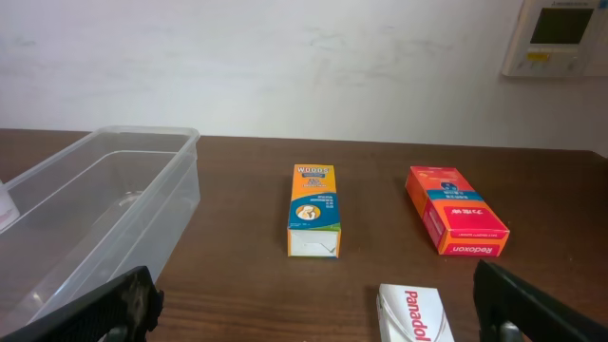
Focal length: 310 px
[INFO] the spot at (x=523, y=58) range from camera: 528 millimetres
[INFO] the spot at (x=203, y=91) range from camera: 601 millimetres
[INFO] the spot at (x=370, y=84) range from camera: 574 millimetres
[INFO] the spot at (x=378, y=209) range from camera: 417 millimetres
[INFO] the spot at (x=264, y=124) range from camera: 629 millimetres
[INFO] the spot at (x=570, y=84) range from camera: 552 millimetres
